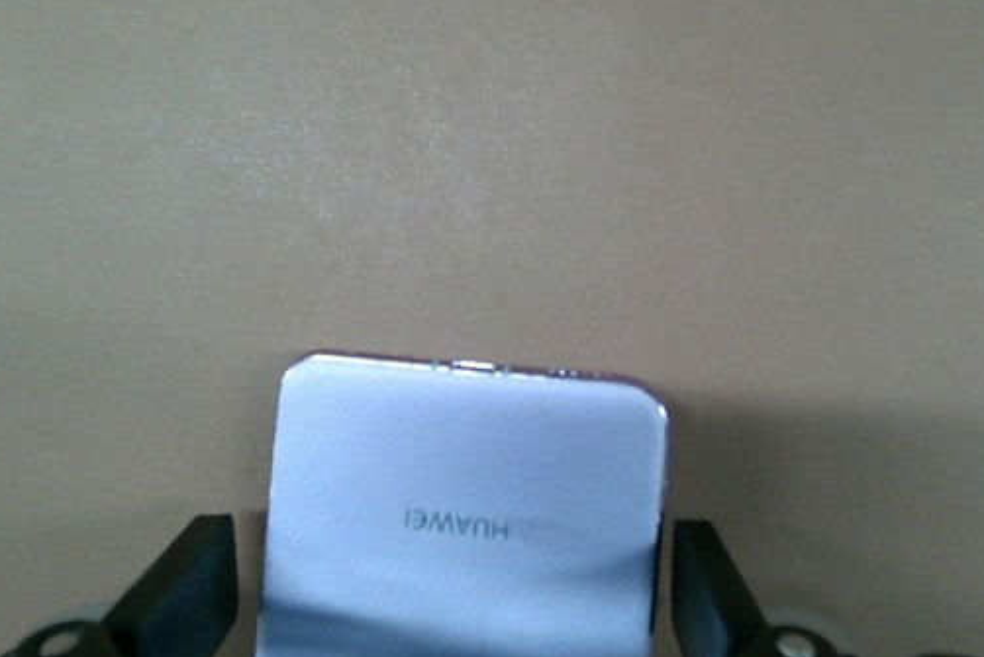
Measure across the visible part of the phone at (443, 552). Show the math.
True span ≈ 7.2 cm
Edges: (267, 538), (656, 571)
Span in the image = sqrt((656 - 267)^2 + (571 - 538)^2) = 390 px
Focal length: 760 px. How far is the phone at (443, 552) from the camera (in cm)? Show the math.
Distance from the camera = focal length * true span / span in the image = 760 * 7.2 / 390 = 14.0 cm
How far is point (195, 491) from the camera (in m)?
0.16
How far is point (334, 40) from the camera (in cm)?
16.4
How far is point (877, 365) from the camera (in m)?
0.16
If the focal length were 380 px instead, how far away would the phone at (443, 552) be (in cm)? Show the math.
Distance from the camera = focal length * true span / span in the image = 380 * 7.2 / 390 = 7.0 cm
